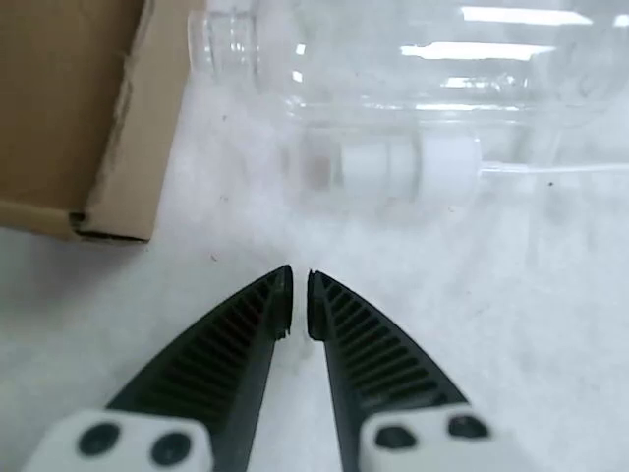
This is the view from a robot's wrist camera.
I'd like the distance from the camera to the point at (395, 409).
About 0.083 m.
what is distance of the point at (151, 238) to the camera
About 0.139 m.
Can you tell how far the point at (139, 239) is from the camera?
About 0.131 m.
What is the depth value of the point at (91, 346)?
About 0.135 m.
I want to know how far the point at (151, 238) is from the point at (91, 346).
About 0.037 m.
